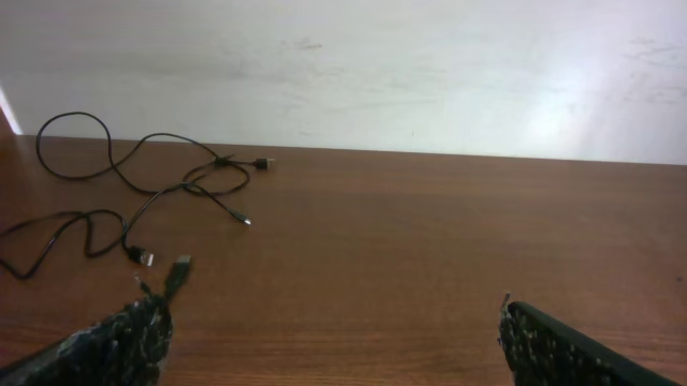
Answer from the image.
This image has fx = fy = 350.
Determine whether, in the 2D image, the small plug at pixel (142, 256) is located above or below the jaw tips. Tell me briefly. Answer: The small plug at pixel (142, 256) appears above the jaw tips in the 2D image.
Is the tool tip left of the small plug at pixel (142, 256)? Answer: No.
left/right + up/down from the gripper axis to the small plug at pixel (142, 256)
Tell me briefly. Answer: It's 20 centimeters left and 14 centimeters down.
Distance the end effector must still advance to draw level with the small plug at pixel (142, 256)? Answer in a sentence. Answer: The small plug at pixel (142, 256) lies ahead of the gripper tips, along the gripper axis, by 21 centimeters.
